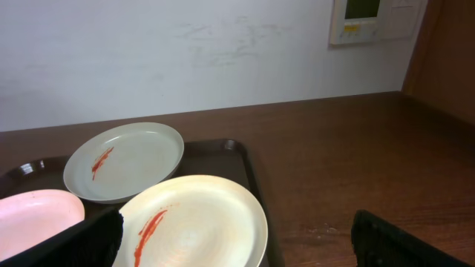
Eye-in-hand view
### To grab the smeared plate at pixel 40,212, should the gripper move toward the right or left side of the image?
Left.

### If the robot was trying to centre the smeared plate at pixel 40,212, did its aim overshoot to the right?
Yes.

